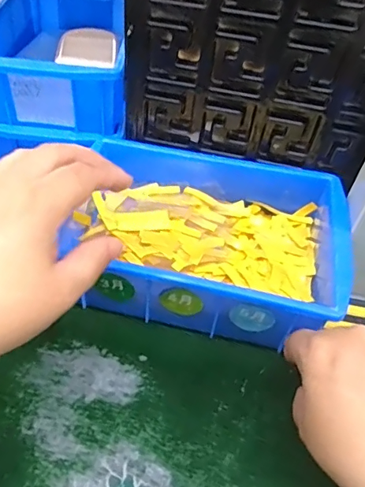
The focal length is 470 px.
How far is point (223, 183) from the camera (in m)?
0.32
